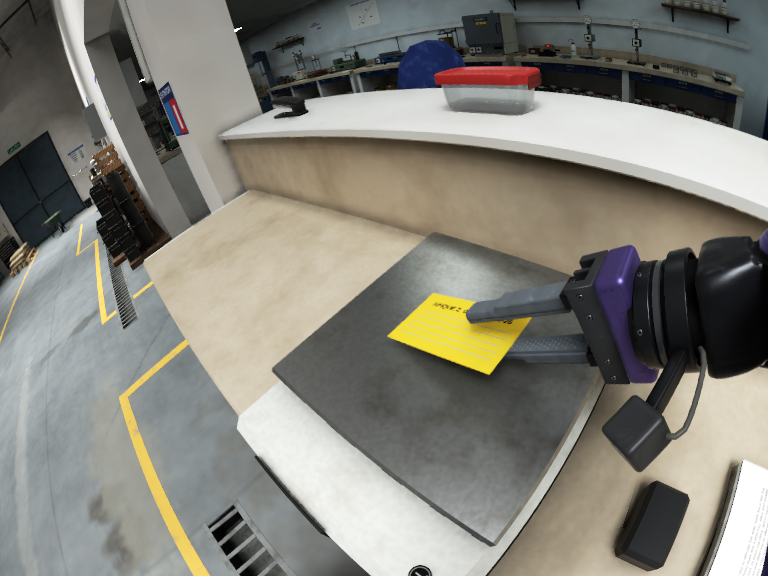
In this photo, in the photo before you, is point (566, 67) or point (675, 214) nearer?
point (675, 214)

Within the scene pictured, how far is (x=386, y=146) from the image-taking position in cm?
58.2

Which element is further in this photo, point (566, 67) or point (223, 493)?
point (566, 67)

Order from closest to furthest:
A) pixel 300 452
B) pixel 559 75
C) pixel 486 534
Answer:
1. pixel 486 534
2. pixel 300 452
3. pixel 559 75

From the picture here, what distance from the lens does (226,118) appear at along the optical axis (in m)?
1.024

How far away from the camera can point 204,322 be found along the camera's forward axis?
61.4cm

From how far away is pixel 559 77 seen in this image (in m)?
3.573

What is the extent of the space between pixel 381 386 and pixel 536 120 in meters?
0.415

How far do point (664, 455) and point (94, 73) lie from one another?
13.958 ft

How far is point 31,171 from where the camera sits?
21.485 feet

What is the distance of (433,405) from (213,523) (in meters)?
1.433

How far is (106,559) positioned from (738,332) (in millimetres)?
2143

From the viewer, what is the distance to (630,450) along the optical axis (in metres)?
0.111

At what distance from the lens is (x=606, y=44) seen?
285.4cm

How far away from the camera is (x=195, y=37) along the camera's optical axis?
0.822 meters

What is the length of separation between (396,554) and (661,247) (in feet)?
1.426

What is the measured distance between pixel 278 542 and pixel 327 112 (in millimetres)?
1425

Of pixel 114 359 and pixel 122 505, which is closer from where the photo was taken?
pixel 122 505

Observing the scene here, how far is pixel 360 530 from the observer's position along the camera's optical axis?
0.235 m

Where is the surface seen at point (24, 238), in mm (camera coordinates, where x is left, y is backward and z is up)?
(11413, -6964, 1571)

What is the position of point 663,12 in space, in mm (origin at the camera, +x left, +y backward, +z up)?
(-3013, -2096, 2970)

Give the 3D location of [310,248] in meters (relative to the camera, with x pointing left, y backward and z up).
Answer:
(0.154, -0.725, 0.083)

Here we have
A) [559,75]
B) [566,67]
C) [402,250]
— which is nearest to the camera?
[402,250]
